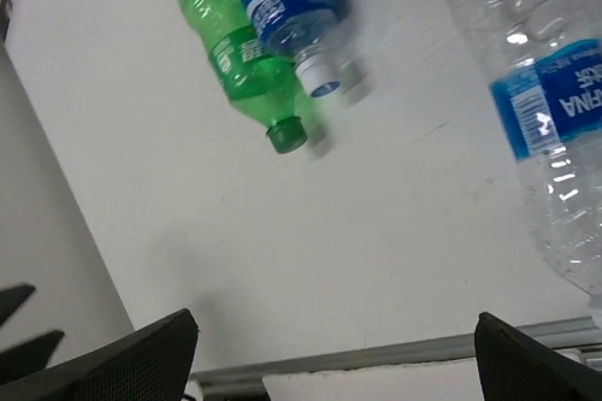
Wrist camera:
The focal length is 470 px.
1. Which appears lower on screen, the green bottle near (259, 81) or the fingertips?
In the photo, the fingertips appear lower than the green bottle near (259, 81).
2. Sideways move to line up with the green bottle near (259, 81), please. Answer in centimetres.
For the green bottle near (259, 81): 7.3 cm to the left.
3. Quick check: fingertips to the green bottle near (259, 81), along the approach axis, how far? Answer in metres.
About 0.273 m, forward only.
